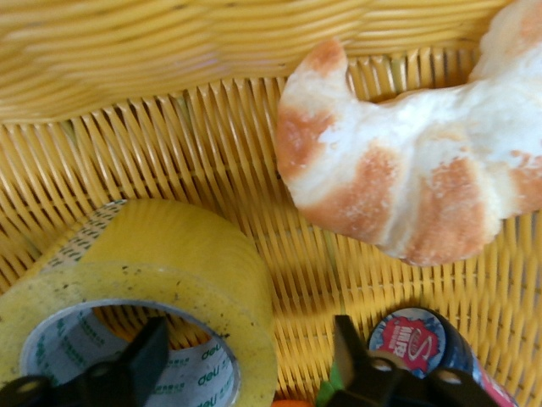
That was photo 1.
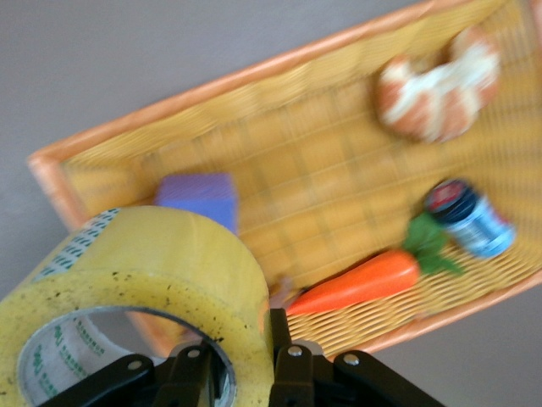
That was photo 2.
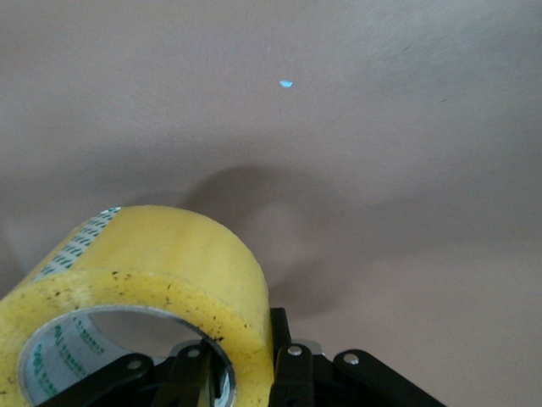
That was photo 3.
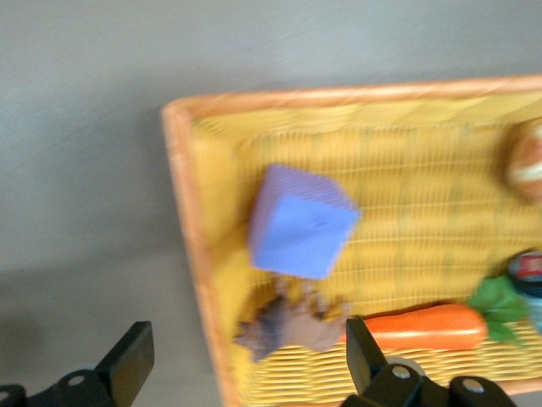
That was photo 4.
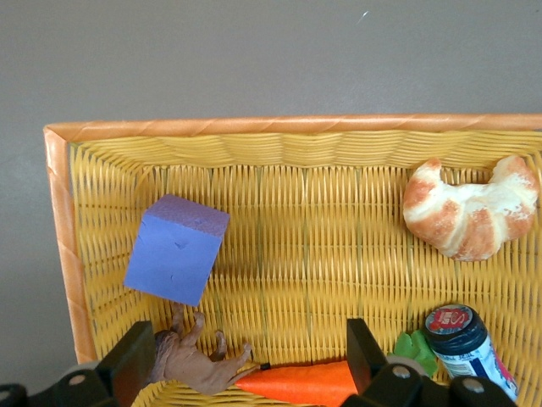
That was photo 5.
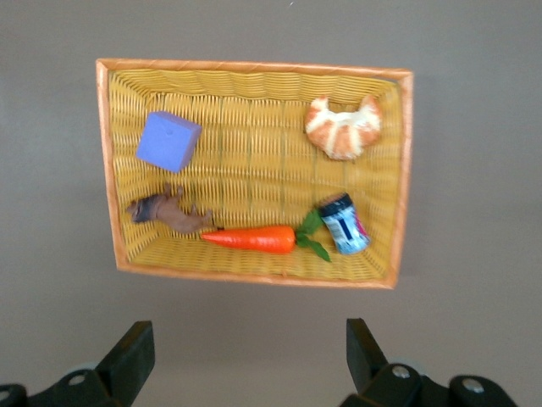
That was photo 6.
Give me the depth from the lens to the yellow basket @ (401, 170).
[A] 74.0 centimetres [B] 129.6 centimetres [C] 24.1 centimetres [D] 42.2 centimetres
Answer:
D
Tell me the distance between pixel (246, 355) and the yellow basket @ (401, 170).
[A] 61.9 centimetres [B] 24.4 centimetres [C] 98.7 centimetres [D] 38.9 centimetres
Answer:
D
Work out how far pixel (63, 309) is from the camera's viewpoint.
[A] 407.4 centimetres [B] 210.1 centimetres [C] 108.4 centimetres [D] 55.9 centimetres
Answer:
D
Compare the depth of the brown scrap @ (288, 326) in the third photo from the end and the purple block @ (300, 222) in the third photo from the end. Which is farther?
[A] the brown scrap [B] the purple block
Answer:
A
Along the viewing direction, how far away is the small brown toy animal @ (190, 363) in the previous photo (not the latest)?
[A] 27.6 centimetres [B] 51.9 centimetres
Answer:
A
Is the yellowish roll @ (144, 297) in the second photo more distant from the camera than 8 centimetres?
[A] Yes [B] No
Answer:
A
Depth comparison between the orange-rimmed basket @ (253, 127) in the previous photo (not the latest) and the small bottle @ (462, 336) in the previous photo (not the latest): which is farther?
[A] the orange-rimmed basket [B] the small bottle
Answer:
B
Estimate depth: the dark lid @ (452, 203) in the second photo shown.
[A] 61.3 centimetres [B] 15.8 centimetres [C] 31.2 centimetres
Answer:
C
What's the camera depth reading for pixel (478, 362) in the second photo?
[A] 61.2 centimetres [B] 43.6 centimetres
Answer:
B
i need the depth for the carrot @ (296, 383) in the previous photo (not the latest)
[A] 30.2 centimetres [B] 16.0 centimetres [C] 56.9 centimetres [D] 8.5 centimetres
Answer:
A
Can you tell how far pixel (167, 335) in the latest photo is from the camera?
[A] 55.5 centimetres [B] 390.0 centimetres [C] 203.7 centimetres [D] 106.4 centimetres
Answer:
A
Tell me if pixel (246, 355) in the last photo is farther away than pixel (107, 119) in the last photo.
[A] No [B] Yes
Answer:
B
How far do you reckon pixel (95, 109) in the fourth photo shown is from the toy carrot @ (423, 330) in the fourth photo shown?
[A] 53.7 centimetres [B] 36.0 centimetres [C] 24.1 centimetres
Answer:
B
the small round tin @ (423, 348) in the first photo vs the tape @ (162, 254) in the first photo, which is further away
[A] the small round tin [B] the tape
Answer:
A
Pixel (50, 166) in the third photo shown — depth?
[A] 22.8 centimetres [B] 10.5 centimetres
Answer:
A
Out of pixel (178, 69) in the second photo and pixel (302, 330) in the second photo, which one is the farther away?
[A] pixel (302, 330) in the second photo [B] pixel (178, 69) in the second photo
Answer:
A
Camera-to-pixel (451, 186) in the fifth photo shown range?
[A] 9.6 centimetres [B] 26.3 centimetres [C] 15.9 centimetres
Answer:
B
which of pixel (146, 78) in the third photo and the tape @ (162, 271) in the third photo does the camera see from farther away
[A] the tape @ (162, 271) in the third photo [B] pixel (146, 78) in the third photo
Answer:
B
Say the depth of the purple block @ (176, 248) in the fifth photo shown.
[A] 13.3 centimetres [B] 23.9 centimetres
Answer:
B
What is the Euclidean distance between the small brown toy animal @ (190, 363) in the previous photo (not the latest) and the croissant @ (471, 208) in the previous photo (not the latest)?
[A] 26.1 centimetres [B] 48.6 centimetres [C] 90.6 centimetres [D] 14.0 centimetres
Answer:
A
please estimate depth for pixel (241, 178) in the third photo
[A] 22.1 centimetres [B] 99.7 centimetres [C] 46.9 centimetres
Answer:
A
